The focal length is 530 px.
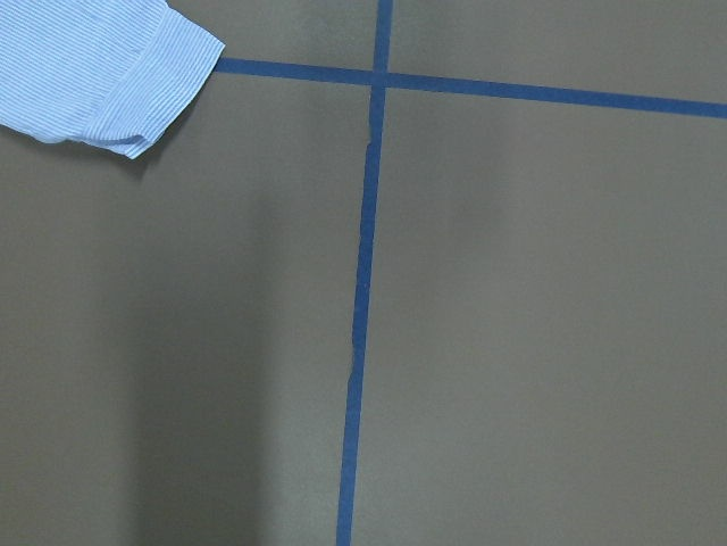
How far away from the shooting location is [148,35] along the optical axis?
0.35 meters

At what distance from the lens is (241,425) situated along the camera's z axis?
352 mm

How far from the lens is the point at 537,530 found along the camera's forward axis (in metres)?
0.36

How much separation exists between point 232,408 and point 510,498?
0.20m

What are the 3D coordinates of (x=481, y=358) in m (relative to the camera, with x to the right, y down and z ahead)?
(0.080, 0.060, 0.360)

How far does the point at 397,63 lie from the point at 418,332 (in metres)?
0.18

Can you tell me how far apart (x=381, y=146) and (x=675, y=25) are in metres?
0.23

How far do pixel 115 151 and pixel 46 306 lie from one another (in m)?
0.11

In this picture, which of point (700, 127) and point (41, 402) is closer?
point (41, 402)

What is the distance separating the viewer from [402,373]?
35.8cm

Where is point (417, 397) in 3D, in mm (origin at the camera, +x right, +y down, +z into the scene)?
(36, 86, 358)

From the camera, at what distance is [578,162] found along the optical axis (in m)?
0.36

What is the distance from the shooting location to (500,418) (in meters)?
0.36

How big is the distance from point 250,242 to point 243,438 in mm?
131

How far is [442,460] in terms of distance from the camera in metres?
0.36

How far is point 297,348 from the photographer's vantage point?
0.35 meters

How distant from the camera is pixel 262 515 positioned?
1.155 ft

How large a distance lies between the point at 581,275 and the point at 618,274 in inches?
1.05

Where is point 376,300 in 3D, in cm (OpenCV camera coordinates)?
(0.8, 2.0, 35.7)
